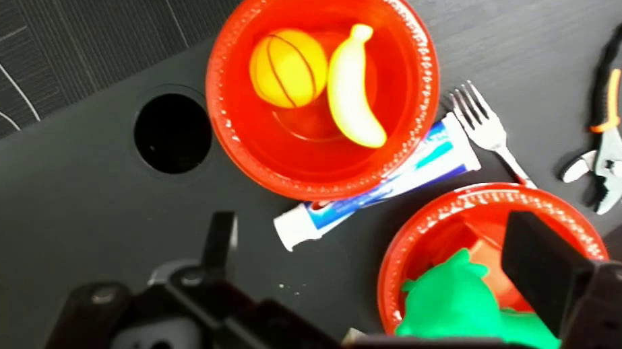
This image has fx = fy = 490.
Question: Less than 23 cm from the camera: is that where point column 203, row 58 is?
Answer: no

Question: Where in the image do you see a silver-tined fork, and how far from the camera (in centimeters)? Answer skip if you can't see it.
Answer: column 484, row 128, 41.8 cm

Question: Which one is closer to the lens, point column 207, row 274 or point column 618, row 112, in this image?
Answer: point column 207, row 274

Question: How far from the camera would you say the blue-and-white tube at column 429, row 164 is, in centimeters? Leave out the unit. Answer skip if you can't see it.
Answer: 41.3

